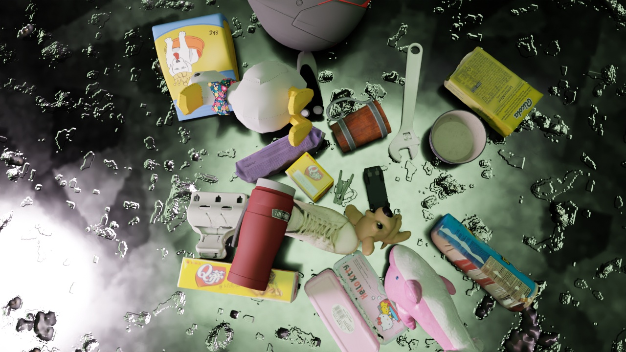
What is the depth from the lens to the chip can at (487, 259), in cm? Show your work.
Edge pixels: (434, 225), (530, 304)
Real size across the view ~ 25.6 cm
Size in the image = sqrt((530 - 434)**2 + (304 - 225)**2) = 124 px
Focal length ~ 450 px
Distance from the camera = focal length * real size / size in the image = 450 * 25.6 / 124 = 92.9 cm
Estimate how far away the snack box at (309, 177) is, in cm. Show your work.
Edge pixels: (295, 161), (325, 193)
Real size across the view ~ 9.2 cm
Size in the image = sqrt((325 - 295)**2 + (193 - 161)**2) = 44 px
Distance from the camera = focal length * real size / size in the image = 450 * 9.2 / 44 = 94.1 cm
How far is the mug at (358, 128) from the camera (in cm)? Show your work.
Edge pixels: (332, 131), (383, 110)
Real size across the view ~ 11.8 cm
Size in the image = sqrt((383 - 332)**2 + (131 - 110)**2) = 55 px
Distance from the camera = focal length * real size / size in the image = 450 * 11.8 / 55 = 96.5 cm
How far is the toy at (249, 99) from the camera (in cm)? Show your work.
Edge pixels: (181, 91), (311, 129)
Real size across the view ~ 27.5 cm
Size in the image = sqrt((311 - 181)**2 + (129 - 91)**2) = 135 px
Distance from the camera = focal length * real size / size in the image = 450 * 27.5 / 135 = 91.7 cm
